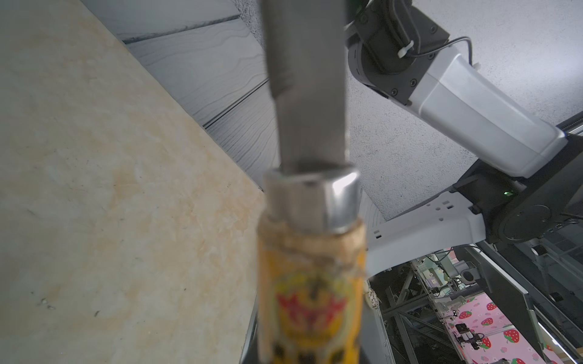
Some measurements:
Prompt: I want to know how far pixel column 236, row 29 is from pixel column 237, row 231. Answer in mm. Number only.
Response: 404

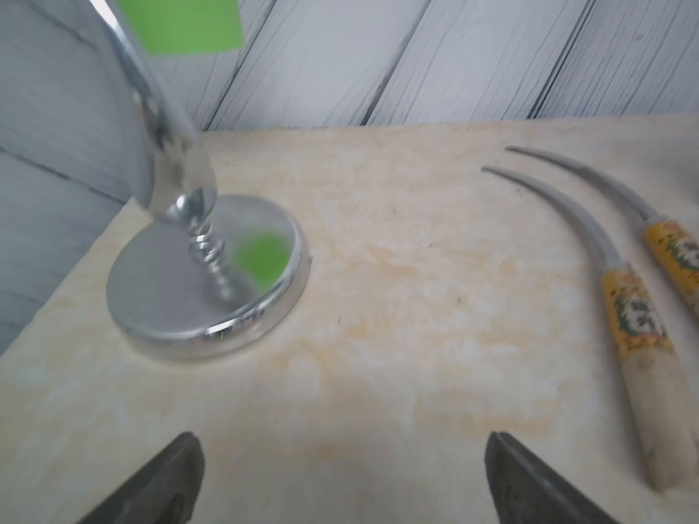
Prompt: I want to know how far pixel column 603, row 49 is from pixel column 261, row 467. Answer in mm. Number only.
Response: 513

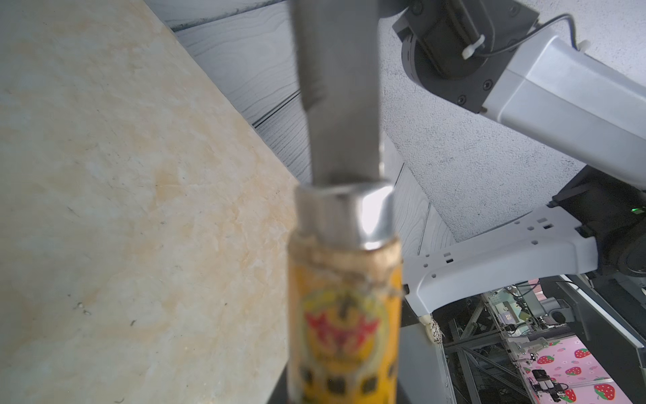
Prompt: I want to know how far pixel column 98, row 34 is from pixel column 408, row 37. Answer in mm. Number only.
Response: 379

